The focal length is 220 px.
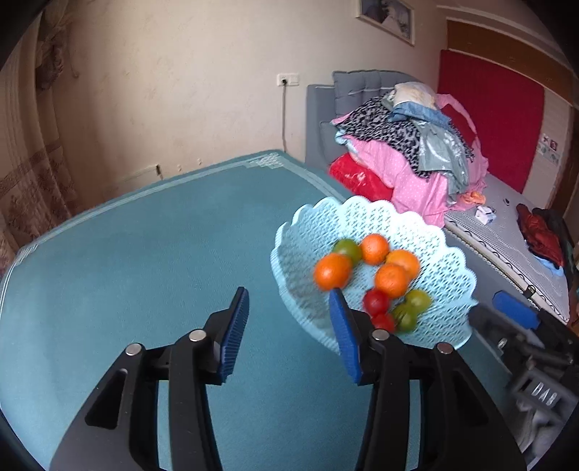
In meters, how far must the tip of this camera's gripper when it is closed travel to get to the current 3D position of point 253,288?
0.110

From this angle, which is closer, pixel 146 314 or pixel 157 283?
pixel 146 314

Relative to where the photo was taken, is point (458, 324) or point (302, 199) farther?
point (302, 199)

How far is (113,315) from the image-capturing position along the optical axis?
7.41 inches

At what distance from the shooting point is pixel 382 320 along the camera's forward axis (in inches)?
6.68

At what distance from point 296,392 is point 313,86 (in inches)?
67.74

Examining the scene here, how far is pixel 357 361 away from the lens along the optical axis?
66 mm

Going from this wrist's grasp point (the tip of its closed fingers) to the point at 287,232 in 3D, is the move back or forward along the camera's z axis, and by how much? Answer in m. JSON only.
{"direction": "forward", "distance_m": 0.082}

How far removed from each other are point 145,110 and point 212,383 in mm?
1400

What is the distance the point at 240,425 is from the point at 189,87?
1.448 m

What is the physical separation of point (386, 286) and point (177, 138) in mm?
1378

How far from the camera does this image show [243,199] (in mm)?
361

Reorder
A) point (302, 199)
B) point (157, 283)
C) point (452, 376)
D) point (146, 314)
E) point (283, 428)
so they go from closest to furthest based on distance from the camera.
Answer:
point (452, 376) → point (283, 428) → point (146, 314) → point (157, 283) → point (302, 199)

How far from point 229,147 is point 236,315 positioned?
147.5 cm

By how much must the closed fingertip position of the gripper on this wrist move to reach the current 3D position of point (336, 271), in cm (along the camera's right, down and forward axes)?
(4.7, -0.4, 7.5)

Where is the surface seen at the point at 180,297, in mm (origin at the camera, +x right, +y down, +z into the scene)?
(-118, 65, 219)

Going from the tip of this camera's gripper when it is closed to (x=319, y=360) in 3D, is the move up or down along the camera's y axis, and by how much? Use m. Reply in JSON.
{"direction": "down", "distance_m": 0.073}

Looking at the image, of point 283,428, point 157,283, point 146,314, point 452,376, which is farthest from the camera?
point 157,283

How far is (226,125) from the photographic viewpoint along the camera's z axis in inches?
49.98

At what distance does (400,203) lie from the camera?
1101mm

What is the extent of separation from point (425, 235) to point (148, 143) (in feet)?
4.602

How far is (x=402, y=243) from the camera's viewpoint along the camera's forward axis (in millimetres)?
260

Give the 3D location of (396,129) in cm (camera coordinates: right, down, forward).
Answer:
(62.6, -62.1, 105.6)

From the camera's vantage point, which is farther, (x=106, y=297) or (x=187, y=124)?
(x=187, y=124)

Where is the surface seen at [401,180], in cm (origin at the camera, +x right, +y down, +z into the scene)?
(62.1, -31.1, 106.6)

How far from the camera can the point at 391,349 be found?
6.6 cm

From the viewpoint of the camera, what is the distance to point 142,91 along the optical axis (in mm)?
844
